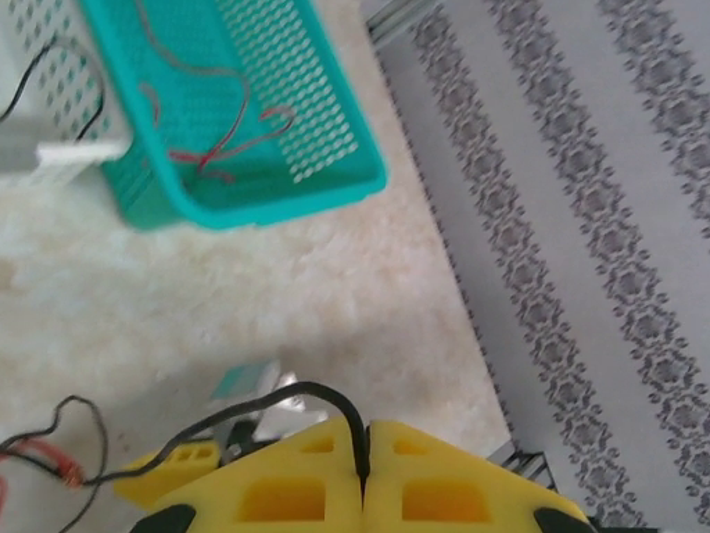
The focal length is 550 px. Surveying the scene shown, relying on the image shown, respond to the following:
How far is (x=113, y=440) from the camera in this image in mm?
359

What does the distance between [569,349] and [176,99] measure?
1.986 feet

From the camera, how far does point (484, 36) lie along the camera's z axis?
82.2 centimetres

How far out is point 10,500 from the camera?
307mm

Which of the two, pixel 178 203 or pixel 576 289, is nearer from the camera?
pixel 178 203

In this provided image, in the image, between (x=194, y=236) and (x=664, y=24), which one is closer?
(x=194, y=236)

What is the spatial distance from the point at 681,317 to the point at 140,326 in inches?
25.07

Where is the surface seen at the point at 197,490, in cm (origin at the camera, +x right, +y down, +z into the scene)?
(-2.0, 2.8, 6.9)

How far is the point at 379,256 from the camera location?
0.663m

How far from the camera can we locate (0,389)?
1.052 feet

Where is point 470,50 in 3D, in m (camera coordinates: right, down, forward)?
(0.181, -0.336, 0.836)

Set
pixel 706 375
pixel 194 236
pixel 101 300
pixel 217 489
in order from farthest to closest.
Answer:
1. pixel 706 375
2. pixel 194 236
3. pixel 101 300
4. pixel 217 489

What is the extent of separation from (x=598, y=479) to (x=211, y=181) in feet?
2.139

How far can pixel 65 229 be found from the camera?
38.3cm

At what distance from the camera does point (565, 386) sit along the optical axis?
0.777 meters

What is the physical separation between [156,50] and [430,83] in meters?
0.502

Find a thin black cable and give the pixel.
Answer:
(279, 392)

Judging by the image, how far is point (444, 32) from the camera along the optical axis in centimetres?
86.1

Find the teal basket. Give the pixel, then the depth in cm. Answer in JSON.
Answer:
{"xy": [327, 120], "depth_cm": 54.4}
